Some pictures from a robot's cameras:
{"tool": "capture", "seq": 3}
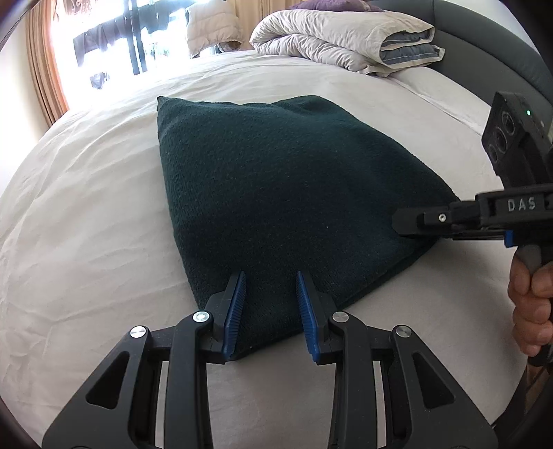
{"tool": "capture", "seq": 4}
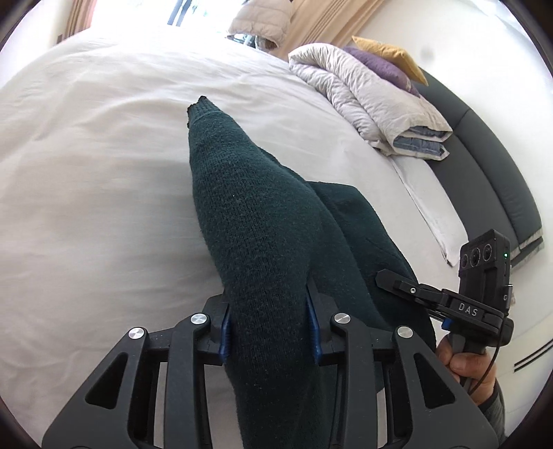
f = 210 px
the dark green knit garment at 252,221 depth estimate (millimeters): 113
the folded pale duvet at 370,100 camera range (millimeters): 824
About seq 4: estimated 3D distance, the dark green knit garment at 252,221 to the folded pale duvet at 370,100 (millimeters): 1041
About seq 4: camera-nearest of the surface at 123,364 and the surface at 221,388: surface at 123,364
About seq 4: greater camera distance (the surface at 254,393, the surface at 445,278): surface at 445,278
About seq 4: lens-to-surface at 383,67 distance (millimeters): 824
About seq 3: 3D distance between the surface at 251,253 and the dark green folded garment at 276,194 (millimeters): 46
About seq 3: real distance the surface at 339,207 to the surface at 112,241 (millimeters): 196
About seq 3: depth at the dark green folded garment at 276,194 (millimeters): 150
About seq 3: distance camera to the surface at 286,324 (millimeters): 113
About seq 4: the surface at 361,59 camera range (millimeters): 881
